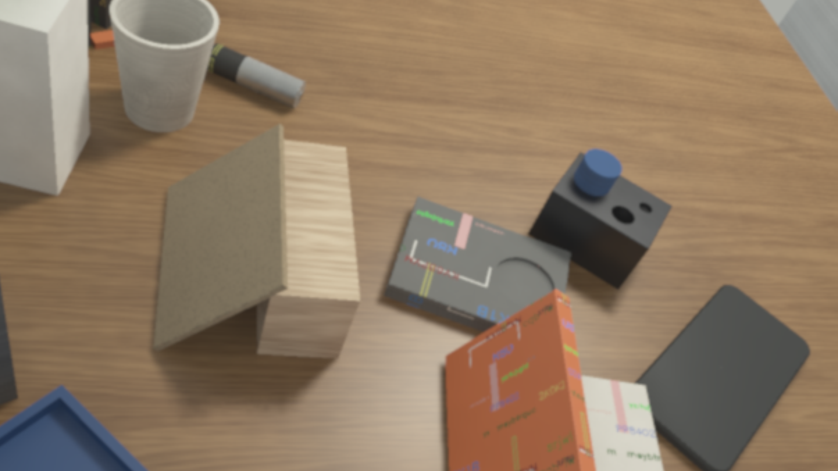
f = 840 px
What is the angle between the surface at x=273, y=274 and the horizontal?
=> 46°
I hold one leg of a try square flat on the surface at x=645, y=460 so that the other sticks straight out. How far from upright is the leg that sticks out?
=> 0°
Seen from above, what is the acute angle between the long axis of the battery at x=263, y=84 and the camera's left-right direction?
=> 18°
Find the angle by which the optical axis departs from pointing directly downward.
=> 45°
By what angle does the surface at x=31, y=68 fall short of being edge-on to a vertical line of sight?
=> 0°
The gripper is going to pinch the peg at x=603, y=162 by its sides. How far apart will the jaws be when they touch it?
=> 0.03 m
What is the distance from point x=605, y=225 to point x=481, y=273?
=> 0.09 m
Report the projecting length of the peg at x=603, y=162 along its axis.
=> 0.02 m
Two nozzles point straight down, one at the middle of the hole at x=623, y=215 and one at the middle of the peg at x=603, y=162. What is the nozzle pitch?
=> 0.03 m
